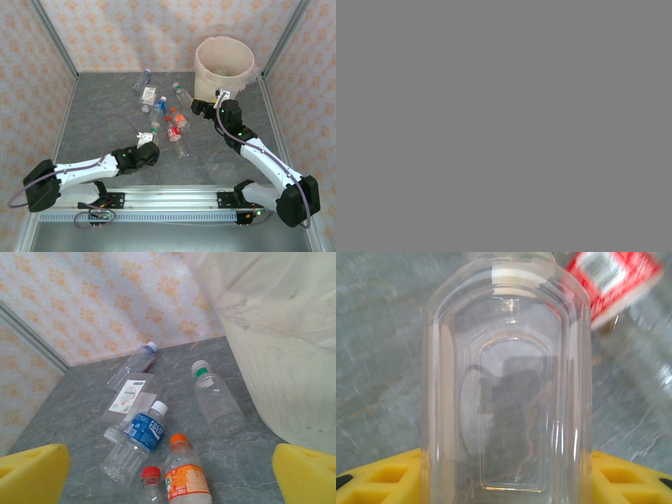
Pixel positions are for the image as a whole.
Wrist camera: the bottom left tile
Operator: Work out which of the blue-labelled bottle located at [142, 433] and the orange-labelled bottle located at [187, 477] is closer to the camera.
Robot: the orange-labelled bottle
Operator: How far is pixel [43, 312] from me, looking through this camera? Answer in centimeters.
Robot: 66.0 cm
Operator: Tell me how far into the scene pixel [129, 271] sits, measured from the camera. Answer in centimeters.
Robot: 48.7 cm
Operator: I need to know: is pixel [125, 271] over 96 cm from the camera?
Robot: no
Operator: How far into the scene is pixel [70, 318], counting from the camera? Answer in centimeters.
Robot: 65.1 cm
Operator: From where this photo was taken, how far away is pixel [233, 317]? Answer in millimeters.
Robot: 170 mm
